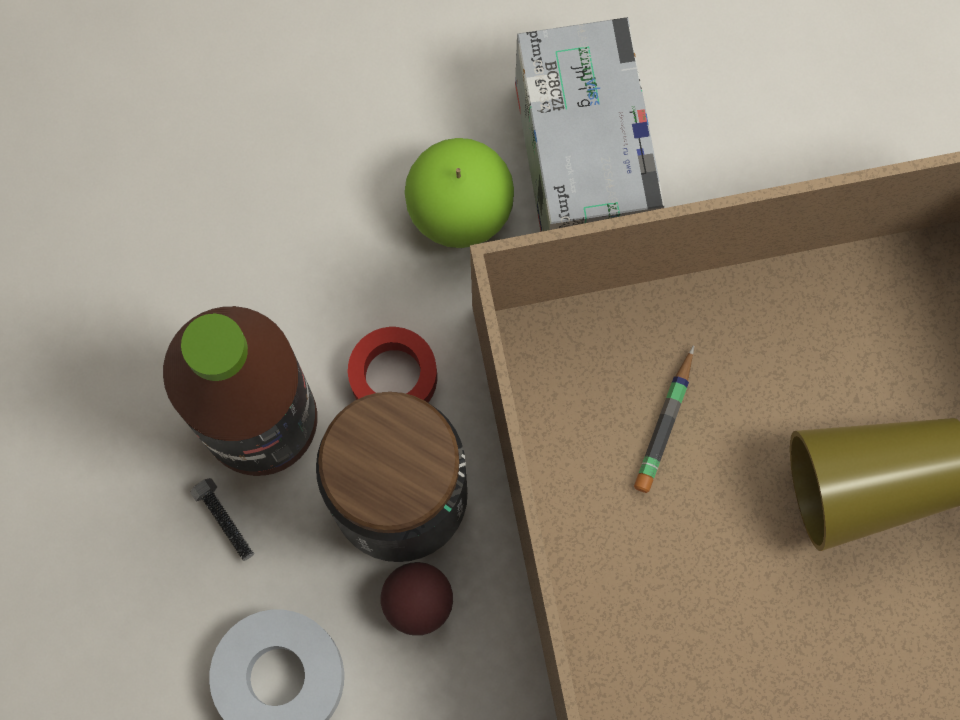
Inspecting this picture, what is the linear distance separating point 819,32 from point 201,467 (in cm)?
45.0

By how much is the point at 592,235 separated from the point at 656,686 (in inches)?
9.97

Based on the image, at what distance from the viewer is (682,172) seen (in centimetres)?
104.1

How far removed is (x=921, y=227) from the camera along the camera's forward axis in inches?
40.41

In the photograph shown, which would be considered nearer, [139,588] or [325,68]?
[139,588]

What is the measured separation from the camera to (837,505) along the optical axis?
928 mm

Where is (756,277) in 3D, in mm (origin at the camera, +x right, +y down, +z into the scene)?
(161, -48, 1022)

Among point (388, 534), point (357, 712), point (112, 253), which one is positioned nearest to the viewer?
point (388, 534)

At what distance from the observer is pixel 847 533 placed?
0.939 m

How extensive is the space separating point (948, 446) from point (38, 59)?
0.576 meters

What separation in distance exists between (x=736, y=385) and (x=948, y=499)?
136 mm

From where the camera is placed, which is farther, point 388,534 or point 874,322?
point 874,322

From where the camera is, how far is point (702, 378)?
100.8 cm

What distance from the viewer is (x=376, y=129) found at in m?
1.048

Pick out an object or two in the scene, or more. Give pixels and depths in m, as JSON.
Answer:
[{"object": "pencil", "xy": [664, 426], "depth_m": 0.993}, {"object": "box", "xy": [585, 124], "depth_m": 0.967}]

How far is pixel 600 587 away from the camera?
3.217 ft

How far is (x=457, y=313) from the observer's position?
102.1 centimetres

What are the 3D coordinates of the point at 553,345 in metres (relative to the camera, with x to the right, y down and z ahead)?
(0.042, -0.008, 1.013)
